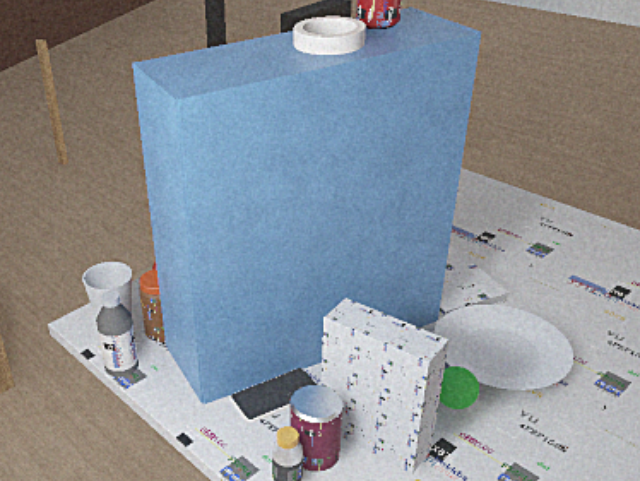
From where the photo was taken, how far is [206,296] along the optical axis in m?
1.063

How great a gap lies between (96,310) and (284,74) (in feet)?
1.950

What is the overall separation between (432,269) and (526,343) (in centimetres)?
20.9

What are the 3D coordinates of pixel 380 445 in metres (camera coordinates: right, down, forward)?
(0.086, 0.302, 1.084)

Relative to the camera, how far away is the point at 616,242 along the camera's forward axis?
1625 mm

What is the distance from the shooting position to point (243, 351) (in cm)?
115.8

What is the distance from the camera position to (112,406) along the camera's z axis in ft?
6.947

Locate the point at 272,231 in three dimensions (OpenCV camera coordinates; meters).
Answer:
(-0.070, -0.012, 1.072)

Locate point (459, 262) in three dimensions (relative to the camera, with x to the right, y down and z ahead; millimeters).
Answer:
(270, 46, 1510)

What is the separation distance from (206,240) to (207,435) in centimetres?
32.1

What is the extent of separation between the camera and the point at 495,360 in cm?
128.8

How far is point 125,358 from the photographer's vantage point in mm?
1197

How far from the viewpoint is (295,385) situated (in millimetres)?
1205

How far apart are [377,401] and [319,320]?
0.690 feet

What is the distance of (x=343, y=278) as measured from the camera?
119.6cm

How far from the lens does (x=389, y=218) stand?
3.888 ft
